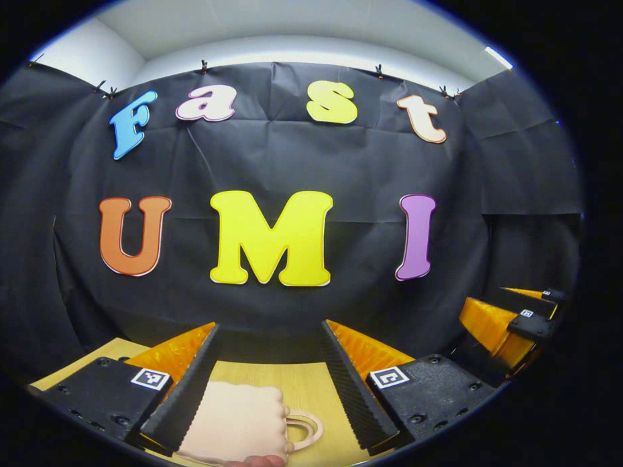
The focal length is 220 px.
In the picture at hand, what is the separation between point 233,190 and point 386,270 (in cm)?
50.0

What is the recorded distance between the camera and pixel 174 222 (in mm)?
493

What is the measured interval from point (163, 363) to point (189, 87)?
908 mm

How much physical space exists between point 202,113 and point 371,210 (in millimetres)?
634

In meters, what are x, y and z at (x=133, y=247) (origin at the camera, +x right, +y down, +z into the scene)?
(-0.519, 0.049, 0.462)

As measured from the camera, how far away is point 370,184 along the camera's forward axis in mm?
599

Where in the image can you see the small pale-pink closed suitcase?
[236,421]

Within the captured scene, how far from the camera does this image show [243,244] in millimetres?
521

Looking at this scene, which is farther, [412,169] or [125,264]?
[412,169]

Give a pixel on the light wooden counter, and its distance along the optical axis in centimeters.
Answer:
(310, 387), 45.5 centimeters

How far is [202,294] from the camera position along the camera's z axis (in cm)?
49.4

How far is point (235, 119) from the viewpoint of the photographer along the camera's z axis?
0.541 meters

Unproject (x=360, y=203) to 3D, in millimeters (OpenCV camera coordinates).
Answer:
(141, -96, 587)

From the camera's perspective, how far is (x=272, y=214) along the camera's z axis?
54.1 centimetres

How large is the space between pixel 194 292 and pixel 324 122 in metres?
0.693

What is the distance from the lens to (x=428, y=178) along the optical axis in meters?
0.626

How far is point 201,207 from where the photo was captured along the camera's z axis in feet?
1.674

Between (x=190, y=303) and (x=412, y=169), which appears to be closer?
(x=190, y=303)
